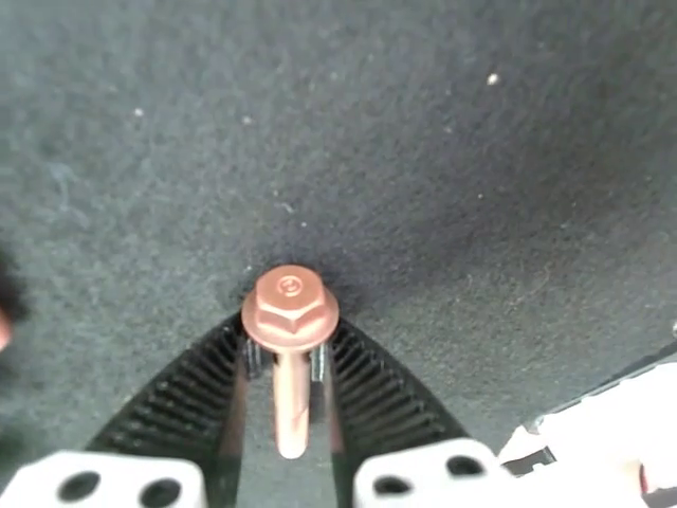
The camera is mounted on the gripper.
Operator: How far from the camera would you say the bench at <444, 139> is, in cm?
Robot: about 11.1cm
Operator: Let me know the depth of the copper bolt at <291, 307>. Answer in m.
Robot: about 0.108m
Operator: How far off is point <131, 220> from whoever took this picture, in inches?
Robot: about 4.3in
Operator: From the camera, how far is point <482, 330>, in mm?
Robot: about 160mm
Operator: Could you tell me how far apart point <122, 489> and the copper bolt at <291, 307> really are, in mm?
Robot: about 49mm
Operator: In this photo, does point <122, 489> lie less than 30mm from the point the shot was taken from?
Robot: no
